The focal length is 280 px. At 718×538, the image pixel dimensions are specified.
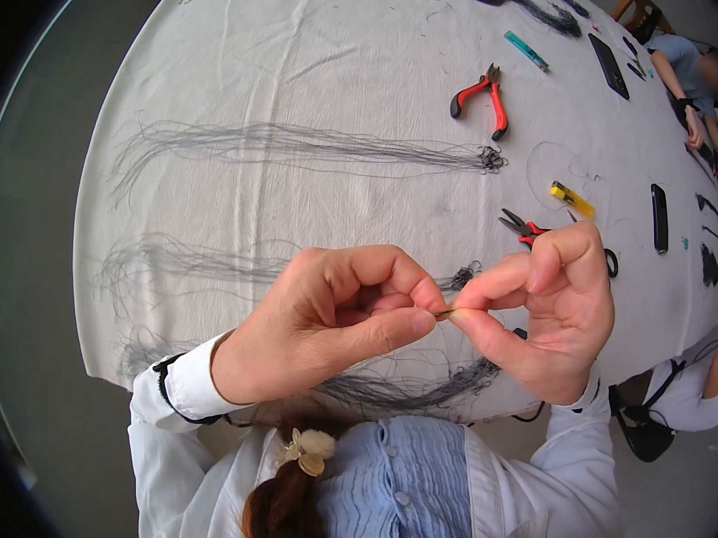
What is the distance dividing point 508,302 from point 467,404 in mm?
202

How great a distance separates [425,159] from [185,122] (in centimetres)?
28.2

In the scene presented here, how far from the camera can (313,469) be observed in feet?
0.515

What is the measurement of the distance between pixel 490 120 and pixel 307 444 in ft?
1.227

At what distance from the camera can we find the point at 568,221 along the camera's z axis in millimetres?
272

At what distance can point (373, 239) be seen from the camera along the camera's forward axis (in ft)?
0.864

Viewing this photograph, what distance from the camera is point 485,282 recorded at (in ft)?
0.395

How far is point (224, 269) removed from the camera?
25.7 cm

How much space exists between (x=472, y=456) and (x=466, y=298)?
0.165 metres

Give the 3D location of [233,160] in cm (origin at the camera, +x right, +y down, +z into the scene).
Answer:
(-13.4, -11.2, 25.2)

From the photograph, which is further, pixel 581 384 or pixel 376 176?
pixel 376 176

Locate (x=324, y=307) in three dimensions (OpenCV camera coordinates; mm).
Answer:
(-15, 17, 121)

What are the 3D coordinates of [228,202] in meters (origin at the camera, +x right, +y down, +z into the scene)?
(-0.134, -0.068, 0.255)

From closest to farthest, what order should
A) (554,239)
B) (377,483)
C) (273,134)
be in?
(554,239), (377,483), (273,134)

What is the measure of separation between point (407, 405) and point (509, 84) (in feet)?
1.373

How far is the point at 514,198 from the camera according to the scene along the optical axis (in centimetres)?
26.8

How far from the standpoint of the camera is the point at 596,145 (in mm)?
272

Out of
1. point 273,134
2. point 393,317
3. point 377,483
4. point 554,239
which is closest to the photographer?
point 554,239

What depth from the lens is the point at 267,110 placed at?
9.84 inches

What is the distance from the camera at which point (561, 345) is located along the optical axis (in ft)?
0.329

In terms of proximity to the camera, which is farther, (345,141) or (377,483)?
(345,141)

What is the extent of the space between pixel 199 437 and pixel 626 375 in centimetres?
67.8

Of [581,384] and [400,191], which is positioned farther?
[400,191]
